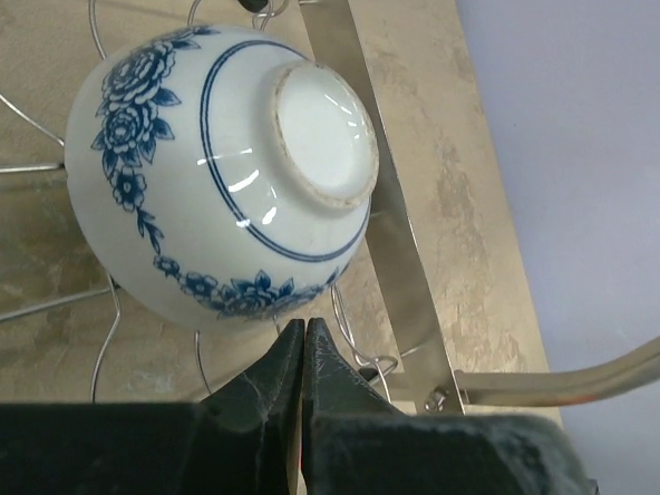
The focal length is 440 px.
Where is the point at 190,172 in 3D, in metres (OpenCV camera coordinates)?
(-0.038, -0.020, 0.117)

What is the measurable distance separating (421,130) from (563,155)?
237 millimetres

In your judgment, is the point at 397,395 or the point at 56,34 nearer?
the point at 56,34

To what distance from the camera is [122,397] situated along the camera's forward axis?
17.7 cm

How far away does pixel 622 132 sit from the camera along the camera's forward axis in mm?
498

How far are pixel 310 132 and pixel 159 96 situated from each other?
0.04 metres

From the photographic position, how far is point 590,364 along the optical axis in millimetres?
557

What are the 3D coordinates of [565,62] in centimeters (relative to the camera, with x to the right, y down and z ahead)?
(28.5, -22.3, 52.1)

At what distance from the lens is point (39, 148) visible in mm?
172

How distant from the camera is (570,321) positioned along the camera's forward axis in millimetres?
564

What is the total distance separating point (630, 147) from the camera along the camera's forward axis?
49.5 cm

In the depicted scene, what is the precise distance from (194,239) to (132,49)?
0.07 meters

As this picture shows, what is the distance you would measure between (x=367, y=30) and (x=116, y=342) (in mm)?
322

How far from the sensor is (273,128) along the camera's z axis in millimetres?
120

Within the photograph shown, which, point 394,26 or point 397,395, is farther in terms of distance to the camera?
point 394,26

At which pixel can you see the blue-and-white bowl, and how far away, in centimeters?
(225,173), 11.9 centimeters

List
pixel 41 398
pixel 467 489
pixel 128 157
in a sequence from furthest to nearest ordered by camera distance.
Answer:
pixel 41 398 > pixel 128 157 > pixel 467 489

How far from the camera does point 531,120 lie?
554 mm
